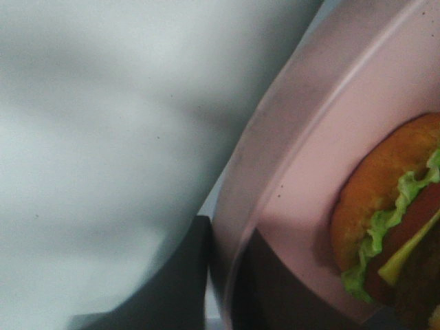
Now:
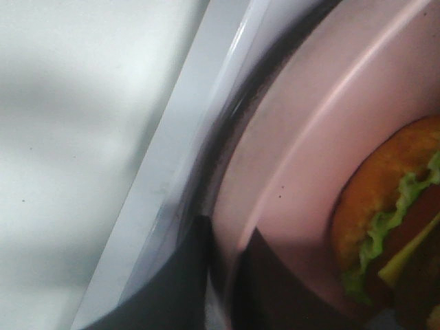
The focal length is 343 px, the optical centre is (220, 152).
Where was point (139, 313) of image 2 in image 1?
on the gripper
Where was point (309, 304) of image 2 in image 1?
on the gripper
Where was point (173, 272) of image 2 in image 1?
on the gripper
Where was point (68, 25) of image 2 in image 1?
out of view
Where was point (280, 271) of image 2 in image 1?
on the gripper
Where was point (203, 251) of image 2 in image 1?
on the gripper
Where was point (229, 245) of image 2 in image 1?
moved
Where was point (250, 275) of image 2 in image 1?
on the gripper
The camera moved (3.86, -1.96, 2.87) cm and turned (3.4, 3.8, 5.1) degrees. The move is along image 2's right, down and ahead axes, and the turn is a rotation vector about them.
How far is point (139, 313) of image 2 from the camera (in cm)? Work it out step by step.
Same point in image 1: it moves with the camera, so can't triangulate
Estimated depth ~ 6.4 cm
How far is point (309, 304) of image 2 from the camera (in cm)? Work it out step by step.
Same point in image 1: it moves with the camera, so can't triangulate
Estimated depth ~ 7.0 cm
